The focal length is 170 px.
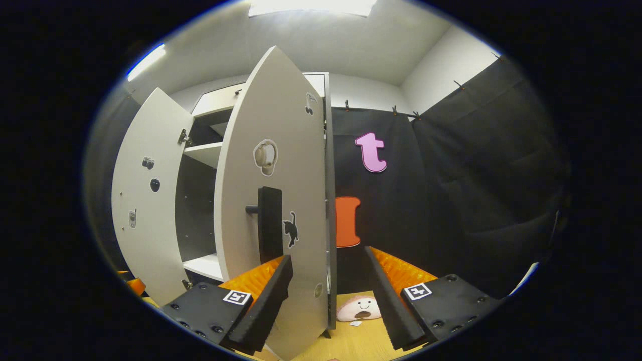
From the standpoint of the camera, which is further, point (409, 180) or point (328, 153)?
point (409, 180)

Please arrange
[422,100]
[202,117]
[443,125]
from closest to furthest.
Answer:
[202,117] < [443,125] < [422,100]

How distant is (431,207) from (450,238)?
272 mm

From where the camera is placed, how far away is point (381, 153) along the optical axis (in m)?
0.894

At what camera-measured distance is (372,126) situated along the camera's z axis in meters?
0.951

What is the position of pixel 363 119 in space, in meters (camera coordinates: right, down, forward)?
(0.280, -0.492, 0.970)

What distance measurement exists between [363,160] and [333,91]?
127.9cm

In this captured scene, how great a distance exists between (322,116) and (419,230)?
2.908 ft

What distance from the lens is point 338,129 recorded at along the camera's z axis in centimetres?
91.8

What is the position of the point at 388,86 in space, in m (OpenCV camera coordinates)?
(0.940, -1.559, 1.717)

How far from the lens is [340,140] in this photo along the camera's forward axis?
88.6 centimetres

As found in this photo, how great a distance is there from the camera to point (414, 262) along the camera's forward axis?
76.0cm

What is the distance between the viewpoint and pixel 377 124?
962 millimetres

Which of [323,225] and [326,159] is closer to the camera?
[323,225]

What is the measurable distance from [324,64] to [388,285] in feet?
7.779

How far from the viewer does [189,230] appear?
43.2 cm

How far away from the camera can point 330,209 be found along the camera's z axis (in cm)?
32.6
